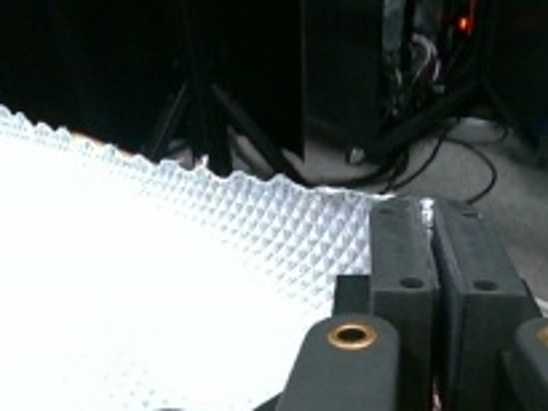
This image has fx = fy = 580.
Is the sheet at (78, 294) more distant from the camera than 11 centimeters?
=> yes
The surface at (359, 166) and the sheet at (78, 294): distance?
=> 148.3 centimeters
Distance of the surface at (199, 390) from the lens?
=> 16.9 centimeters
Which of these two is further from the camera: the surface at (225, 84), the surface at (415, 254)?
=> the surface at (225, 84)
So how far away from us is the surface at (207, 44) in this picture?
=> 147.3 centimeters
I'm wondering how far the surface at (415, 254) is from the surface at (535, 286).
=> 128.1 centimeters
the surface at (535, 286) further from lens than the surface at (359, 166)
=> no
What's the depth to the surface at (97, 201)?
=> 21.4 centimeters
